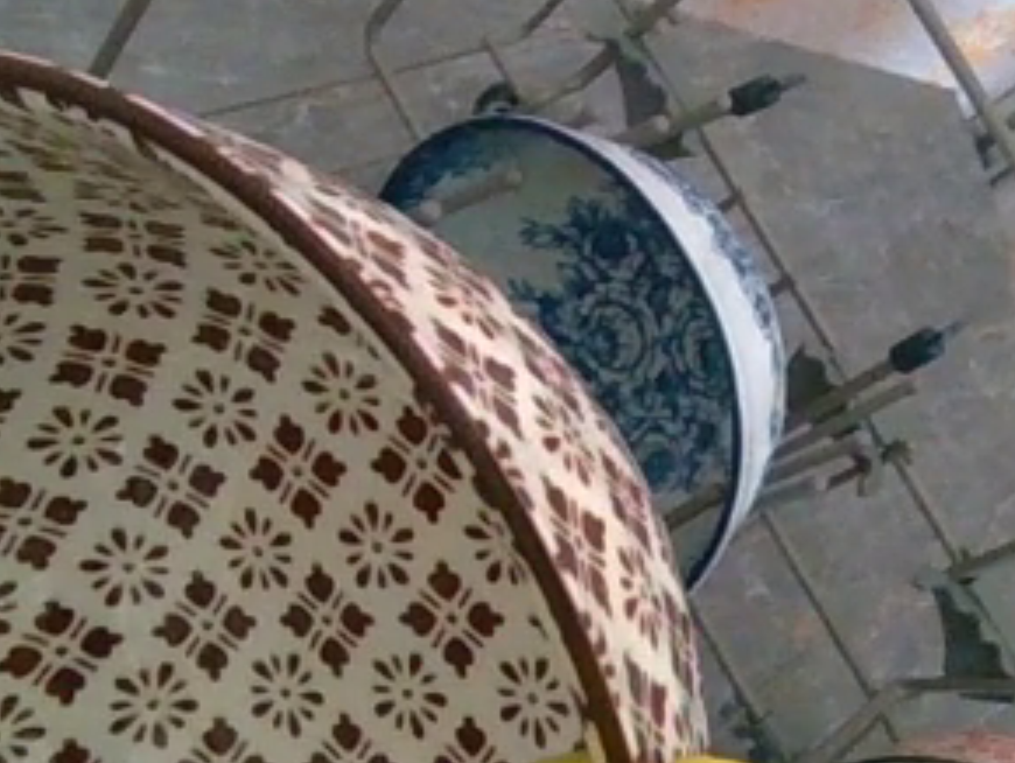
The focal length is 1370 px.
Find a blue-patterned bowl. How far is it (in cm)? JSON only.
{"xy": [603, 246], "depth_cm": 34.1}
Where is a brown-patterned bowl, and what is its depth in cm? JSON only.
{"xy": [75, 526], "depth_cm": 15.9}
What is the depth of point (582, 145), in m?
0.280
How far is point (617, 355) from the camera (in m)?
0.349
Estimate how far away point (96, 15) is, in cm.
39.3
